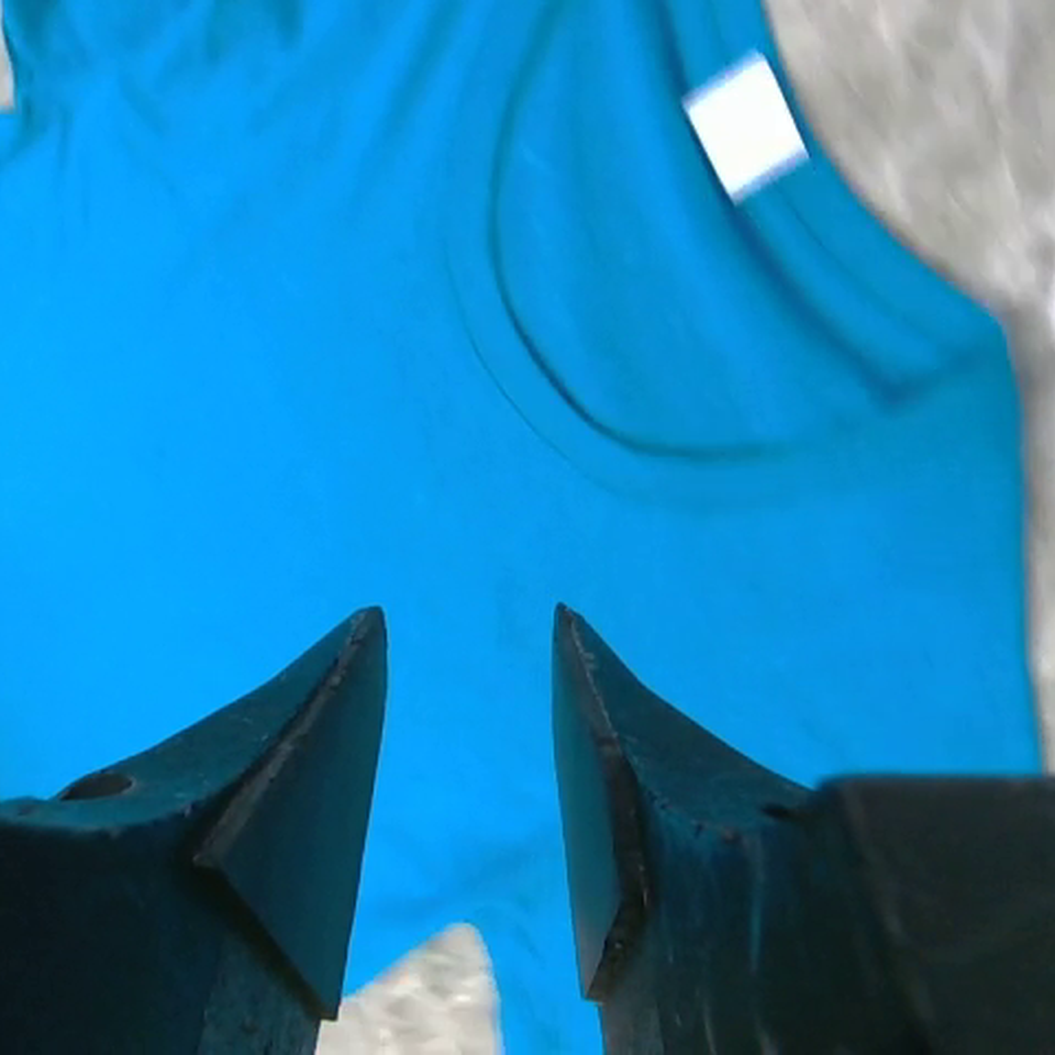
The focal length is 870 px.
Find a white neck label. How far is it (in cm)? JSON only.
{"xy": [746, 121], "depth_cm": 22.9}
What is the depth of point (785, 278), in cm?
23.4
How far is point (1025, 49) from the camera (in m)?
0.196
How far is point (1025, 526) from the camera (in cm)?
22.0
